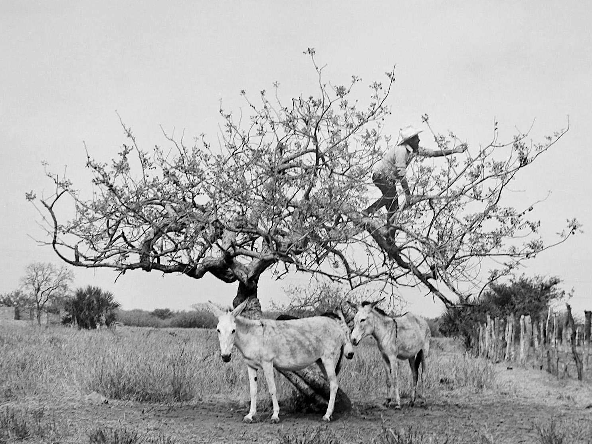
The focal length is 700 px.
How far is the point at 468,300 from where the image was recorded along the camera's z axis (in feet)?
33.5

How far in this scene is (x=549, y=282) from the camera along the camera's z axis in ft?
94.6

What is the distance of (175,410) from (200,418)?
2.88 feet

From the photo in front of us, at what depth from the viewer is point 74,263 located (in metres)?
11.0

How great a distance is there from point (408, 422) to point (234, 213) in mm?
3977

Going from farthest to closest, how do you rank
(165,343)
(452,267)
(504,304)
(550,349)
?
(504,304)
(165,343)
(550,349)
(452,267)

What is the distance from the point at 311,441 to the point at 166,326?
40271 millimetres

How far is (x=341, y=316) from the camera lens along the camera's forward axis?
10.4 meters

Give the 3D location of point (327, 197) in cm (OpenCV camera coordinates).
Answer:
(45, -34, 1006)

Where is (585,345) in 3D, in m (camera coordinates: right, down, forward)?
(6.97, 2.99, 16.78)

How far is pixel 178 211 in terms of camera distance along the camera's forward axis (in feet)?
36.6

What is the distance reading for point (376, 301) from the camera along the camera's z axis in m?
10.8

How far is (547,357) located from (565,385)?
317cm

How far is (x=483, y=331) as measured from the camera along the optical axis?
23130 mm

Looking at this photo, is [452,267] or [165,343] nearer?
[452,267]

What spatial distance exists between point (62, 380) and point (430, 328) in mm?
31353

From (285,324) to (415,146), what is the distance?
336cm

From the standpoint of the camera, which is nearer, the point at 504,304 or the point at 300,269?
the point at 300,269

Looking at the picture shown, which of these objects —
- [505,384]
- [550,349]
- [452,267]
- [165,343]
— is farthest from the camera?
[165,343]

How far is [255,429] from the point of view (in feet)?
29.6

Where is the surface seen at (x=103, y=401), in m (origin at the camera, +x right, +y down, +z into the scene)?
(-2.98, 2.79, 10.96)

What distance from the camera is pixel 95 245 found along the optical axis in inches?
441

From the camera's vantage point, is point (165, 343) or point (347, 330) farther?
point (165, 343)
